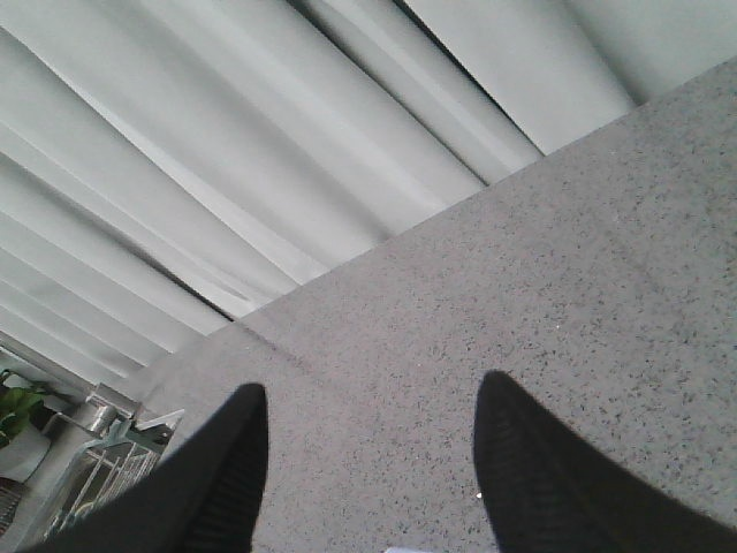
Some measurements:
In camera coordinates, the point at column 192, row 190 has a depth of 0.766 m.
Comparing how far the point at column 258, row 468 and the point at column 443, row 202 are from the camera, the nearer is the point at column 258, row 468.
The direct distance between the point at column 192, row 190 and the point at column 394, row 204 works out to 0.277 m.
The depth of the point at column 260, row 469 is 0.102 m.
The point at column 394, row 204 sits 0.712 m from the camera.
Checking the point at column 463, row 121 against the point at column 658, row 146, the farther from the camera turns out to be the point at column 463, row 121.
